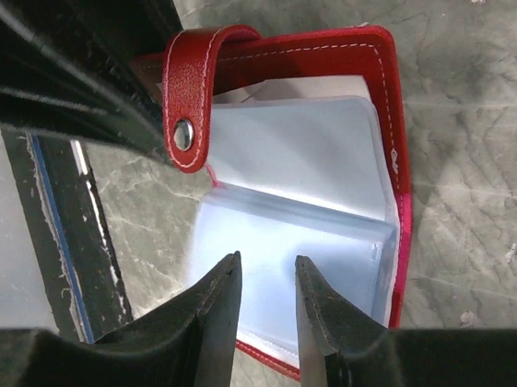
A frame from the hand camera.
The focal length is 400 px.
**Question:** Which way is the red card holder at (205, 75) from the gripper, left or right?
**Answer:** left

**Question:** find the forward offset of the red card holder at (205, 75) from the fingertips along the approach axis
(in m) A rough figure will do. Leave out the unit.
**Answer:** 0.02

